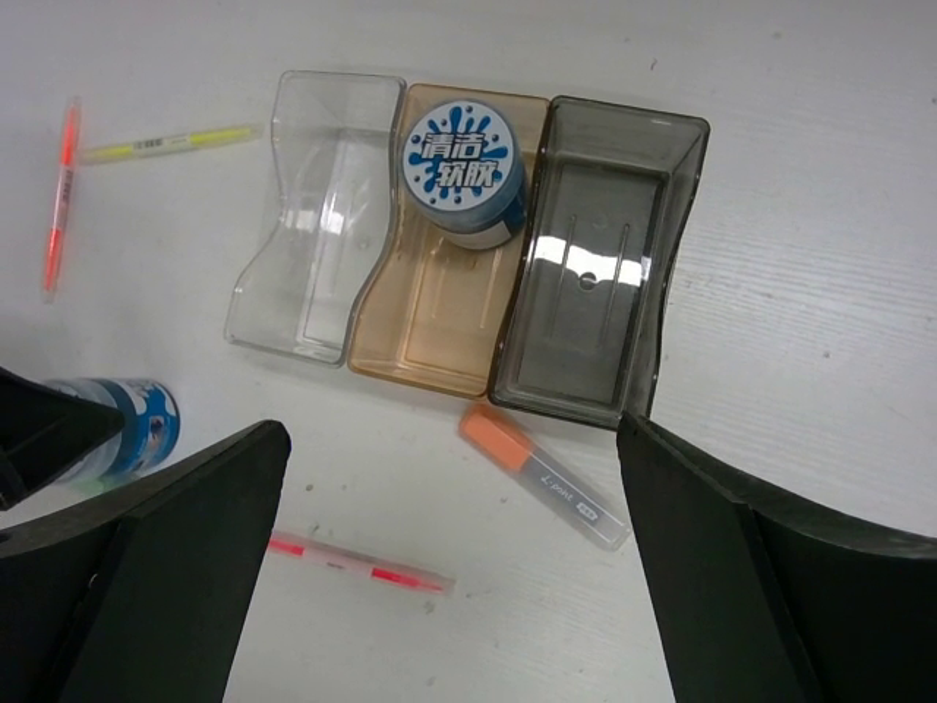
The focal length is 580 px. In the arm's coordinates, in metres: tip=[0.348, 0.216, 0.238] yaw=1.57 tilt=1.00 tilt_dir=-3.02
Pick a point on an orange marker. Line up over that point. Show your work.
Orange marker: at (542, 475)
Going straight down, the gripper lands at: (532, 425)
Error right in the image ≈ 0.005 m
Error up in the image ≈ -0.029 m
Image right, in the arm's axes = (cos(yaw), sin(yaw)) = (cos(1.57), sin(1.57)) = (0.001, 1.000)
Image up, in the arm's axes = (-sin(yaw), cos(yaw)) = (-1.000, 0.001)
Move = error right × image right + error up × image up = 0.005 × (0.001, 1.000) + (-0.029) × (-1.000, 0.001) = (0.029, 0.005) m
New position = tip + move = (0.348, 0.216) + (0.029, 0.005) = (0.377, 0.221) m
Distance to move = √(0.029² + 0.005²) = 0.029 m
Already lined up (within 0.02 m)? 0.029 ≥ 0.02, so no
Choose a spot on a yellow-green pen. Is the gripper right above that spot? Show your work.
Yellow-green pen: at (169, 142)
Going straight down, the gripper lands at: (532, 425)
Error right in the image ≈ -0.254 m
Error up in the image ≈ 0.206 m
Image right, in the arm's axes = (cos(yaw), sin(yaw)) = (cos(1.57), sin(1.57)) = (0.001, 1.000)
Image up, in the arm's axes = (-sin(yaw), cos(yaw)) = (-1.000, 0.001)
Move = error right × image right + error up × image up = -0.254 × (0.001, 1.000) + 0.206 × (-1.000, 0.001) = (-0.206, -0.254) m
New position = tip + move = (0.348, 0.216) + (-0.206, -0.254) = (0.142, -0.038) m
Distance to move = √((-0.206)² + (-0.254)²) = 0.327 m
Lined up (within 0.02 m)? 0.327 ≥ 0.02, so no
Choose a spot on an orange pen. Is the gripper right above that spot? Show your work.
Orange pen: at (59, 198)
Going straight down, the gripper lands at: (532, 425)
Error right in the image ≈ -0.348 m
Error up in the image ≈ 0.174 m
Image right, in the arm's axes = (cos(yaw), sin(yaw)) = (cos(1.57), sin(1.57)) = (0.001, 1.000)
Image up, in the arm's axes = (-sin(yaw), cos(yaw)) = (-1.000, 0.001)
Move = error right × image right + error up × image up = -0.348 × (0.001, 1.000) + 0.174 × (-1.000, 0.001) = (-0.174, -0.348) m
New position = tip + move = (0.348, 0.216) + (-0.174, -0.348) = (0.174, -0.132) m
Distance to move = √((-0.174)² + (-0.348)²) = 0.389 m
Lined up (within 0.02 m)? 0.389 ≥ 0.02, so no
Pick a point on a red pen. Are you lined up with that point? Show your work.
Red pen: at (359, 560)
Going straight down, the gripper lands at: (532, 425)
Error right in the image ≈ -0.115 m
Error up in the image ≈ -0.085 m
Image right, in the arm's axes = (cos(yaw), sin(yaw)) = (cos(1.57), sin(1.57)) = (0.001, 1.000)
Image up, in the arm's axes = (-sin(yaw), cos(yaw)) = (-1.000, 0.001)
Move = error right × image right + error up × image up = -0.115 × (0.001, 1.000) + (-0.085) × (-1.000, 0.001) = (0.085, -0.115) m
New position = tip + move = (0.348, 0.216) + (0.085, -0.115) = (0.433, 0.101) m
Distance to move = √(0.085² + (-0.115)²) = 0.143 m
Lined up (within 0.02 m)? 0.143 ≥ 0.02, so no
